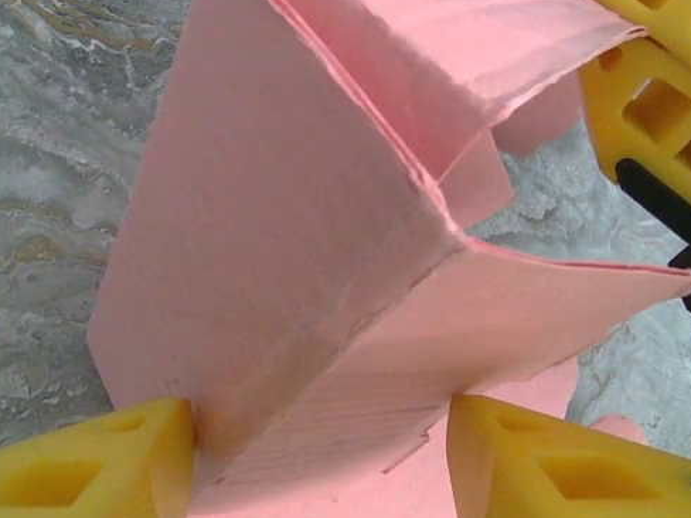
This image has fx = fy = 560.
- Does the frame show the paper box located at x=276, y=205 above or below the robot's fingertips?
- above
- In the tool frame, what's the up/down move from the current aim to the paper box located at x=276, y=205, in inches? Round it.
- up: 2 inches
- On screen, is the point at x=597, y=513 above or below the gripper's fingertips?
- below
